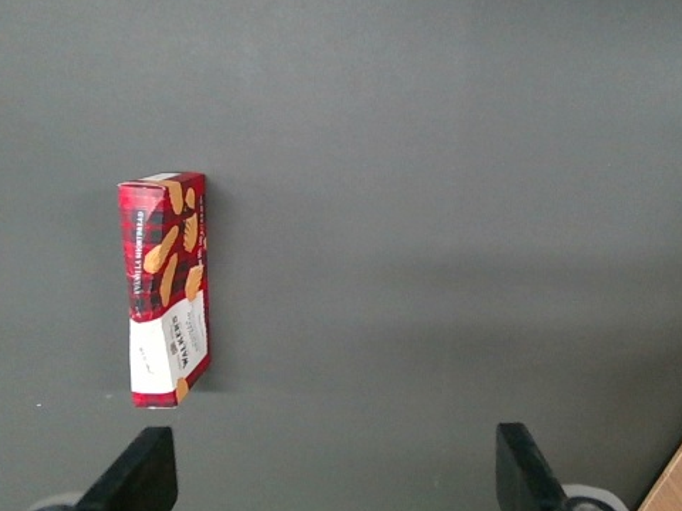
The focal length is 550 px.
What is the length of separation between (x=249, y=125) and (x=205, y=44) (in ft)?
0.268

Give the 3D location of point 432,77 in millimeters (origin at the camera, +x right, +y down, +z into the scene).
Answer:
(86, -167, 510)

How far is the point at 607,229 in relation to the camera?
537 mm

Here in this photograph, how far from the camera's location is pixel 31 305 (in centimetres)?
57.5

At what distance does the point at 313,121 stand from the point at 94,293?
28.0 cm

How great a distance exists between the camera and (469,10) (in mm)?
494

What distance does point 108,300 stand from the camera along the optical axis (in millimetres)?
570

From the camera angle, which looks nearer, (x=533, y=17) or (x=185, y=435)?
(x=533, y=17)

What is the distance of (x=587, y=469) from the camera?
0.628 meters

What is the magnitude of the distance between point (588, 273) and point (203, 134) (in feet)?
1.333

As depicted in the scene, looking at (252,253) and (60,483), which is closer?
(252,253)

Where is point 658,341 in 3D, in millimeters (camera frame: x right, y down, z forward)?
(336, 91, 564)

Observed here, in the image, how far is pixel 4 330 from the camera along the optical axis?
0.583m

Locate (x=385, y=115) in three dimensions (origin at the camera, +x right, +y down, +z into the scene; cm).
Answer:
(4.3, -13.3, 52.0)

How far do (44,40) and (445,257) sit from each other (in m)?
0.427

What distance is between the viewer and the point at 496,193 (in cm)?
53.3

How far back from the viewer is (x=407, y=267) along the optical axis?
1.823 ft

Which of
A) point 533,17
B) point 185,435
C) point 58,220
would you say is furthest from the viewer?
point 185,435

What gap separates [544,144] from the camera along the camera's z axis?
0.521 meters

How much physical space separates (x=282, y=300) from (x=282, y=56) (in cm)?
23.7

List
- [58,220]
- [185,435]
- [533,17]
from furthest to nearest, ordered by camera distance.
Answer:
[185,435]
[58,220]
[533,17]

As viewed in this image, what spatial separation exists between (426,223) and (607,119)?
19.9 centimetres

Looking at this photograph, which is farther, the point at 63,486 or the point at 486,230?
the point at 63,486
